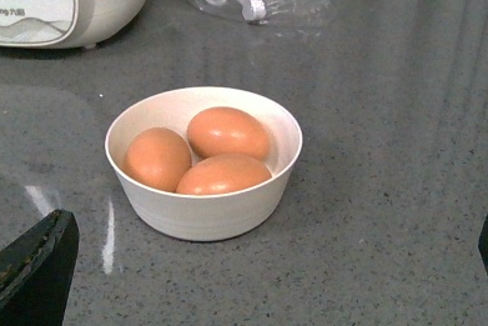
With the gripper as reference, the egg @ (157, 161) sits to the left.
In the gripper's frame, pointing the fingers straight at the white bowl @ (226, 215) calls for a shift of 0.4 in left and 4.5 in down.
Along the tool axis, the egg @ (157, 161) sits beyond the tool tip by 6.4 in.
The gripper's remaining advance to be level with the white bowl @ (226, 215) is 5.1 in.
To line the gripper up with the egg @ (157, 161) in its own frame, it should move 2.0 in left and 4.0 in down.
